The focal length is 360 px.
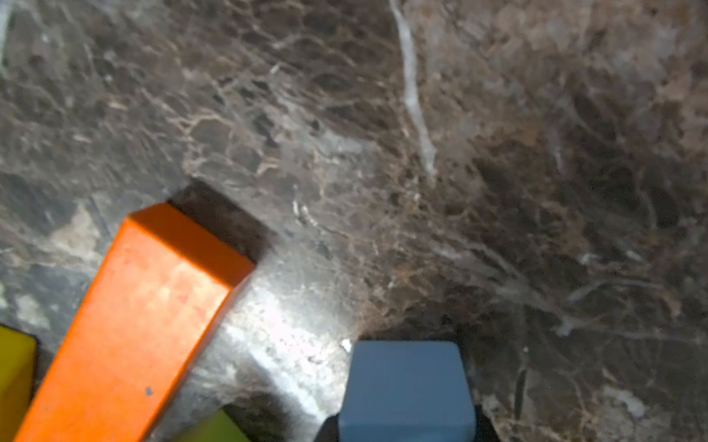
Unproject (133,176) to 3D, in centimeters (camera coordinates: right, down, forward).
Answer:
(-5.7, -1.1, 10.3)

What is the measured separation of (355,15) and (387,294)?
66mm

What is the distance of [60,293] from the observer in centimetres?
11.6

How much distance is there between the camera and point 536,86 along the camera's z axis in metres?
0.08

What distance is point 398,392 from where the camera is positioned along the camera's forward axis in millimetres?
85

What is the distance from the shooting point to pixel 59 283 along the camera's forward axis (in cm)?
11.5

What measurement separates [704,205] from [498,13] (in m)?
0.07

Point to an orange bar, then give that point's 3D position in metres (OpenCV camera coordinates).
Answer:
(127, 341), at (-0.056, 0.028, 0.098)

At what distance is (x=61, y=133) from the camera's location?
0.339ft

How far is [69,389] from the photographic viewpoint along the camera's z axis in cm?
10.5

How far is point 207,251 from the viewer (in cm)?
9.7

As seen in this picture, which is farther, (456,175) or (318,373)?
(318,373)

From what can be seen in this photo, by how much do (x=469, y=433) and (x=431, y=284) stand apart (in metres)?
0.04

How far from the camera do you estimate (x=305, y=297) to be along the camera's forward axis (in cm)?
10.5

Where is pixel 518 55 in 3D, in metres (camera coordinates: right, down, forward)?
(0.039, -0.036, 0.081)

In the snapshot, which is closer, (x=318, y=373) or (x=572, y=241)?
(x=572, y=241)
